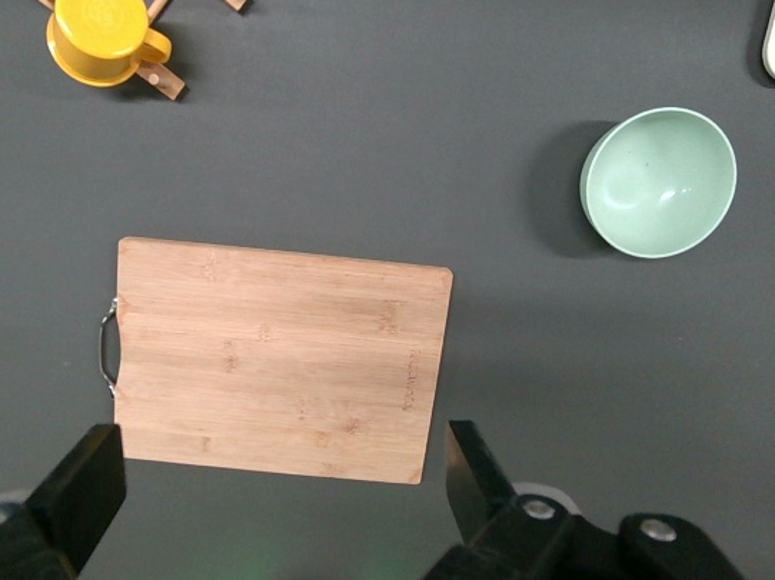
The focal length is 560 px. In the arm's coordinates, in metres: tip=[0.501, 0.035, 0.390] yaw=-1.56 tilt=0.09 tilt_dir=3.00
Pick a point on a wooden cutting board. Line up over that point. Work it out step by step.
Wooden cutting board: pixel (273, 359)
Where the gripper would land: (316, 243)
Offset right in the picture: about -0.045 m
Offset up in the picture: about -0.117 m
Picture right, in the arm's axes = (cos(yaw), sin(yaw)) = (cos(-1.56), sin(-1.56)) = (0.011, -1.000)
Picture up, in the arm's axes = (-sin(yaw), cos(yaw)) = (1.000, 0.011)
Move = offset right * picture right + offset up * picture up = -0.045 * (0.011, -1.000) + (-0.117) * (1.000, 0.011) = (-0.117, 0.044) m
Goal = tip + move = (0.501, 0.035) + (-0.117, 0.044) = (0.384, 0.079) m
Distance to move = sqrt((-0.117)^2 + 0.044^2) = 0.125 m
Already lined up (within 0.02 m)? 0.125 >= 0.02, so no
